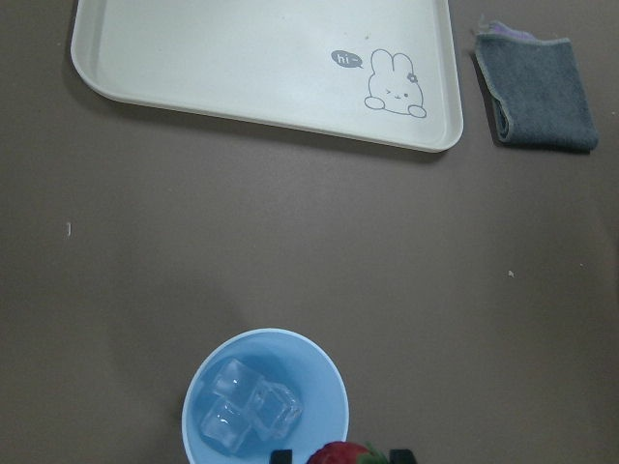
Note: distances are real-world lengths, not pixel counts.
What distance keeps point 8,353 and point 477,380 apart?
307mm

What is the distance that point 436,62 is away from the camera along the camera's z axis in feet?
1.358

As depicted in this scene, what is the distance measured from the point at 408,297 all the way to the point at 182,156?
0.631 feet

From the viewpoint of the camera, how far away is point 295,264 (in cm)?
31.4

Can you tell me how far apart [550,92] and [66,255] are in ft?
1.476

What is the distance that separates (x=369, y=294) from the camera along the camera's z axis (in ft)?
1.073

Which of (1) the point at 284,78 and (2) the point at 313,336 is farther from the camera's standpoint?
(1) the point at 284,78

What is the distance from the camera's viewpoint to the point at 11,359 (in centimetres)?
24.3

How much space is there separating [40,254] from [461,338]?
11.51 inches

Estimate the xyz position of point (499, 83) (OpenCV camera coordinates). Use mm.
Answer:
(178, -142, 423)

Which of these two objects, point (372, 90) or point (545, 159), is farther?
point (545, 159)

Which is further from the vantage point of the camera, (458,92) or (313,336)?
(458,92)

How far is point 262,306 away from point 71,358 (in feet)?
0.376

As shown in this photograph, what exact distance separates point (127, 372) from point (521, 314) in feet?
0.980

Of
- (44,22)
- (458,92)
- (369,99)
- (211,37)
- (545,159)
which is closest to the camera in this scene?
(44,22)

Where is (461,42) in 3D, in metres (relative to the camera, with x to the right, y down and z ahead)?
(0.147, -0.187, 0.436)

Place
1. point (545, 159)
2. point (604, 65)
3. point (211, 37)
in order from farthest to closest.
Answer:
point (604, 65) → point (545, 159) → point (211, 37)

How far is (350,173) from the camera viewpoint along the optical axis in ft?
1.151

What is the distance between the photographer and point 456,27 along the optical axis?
1.441 feet

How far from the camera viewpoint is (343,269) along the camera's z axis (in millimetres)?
325

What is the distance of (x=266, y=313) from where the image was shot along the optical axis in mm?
297

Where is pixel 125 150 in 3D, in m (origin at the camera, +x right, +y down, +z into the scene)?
(-0.122, -0.056, 0.297)

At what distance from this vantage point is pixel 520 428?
337mm
